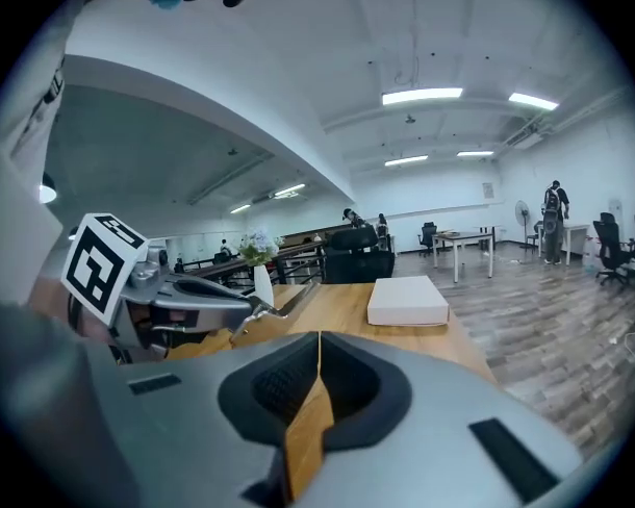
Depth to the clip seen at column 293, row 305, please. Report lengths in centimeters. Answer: Around 18.5 cm.
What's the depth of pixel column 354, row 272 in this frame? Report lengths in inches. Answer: It's roughly 44.2 in from the lens.
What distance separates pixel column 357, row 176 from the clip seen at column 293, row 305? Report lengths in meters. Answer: It comes to 5.993 m.
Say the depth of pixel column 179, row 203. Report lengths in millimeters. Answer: It's roughly 4400 mm from the lens.
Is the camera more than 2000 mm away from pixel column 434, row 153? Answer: yes
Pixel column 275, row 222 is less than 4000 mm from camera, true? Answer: no
